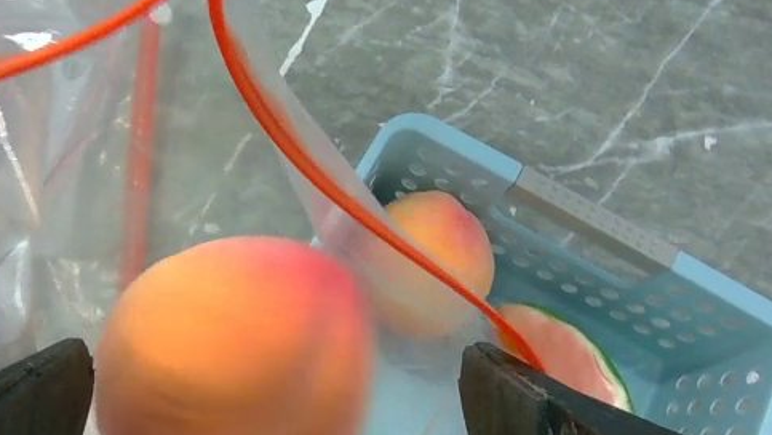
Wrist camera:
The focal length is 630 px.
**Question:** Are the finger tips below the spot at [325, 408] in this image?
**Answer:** no

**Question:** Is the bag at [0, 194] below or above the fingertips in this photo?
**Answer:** above

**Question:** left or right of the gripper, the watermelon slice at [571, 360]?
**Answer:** right

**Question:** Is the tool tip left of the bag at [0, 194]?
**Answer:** no

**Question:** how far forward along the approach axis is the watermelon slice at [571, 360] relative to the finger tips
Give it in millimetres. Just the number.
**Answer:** 80

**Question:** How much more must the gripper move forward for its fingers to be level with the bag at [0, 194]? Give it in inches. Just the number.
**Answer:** 6.9

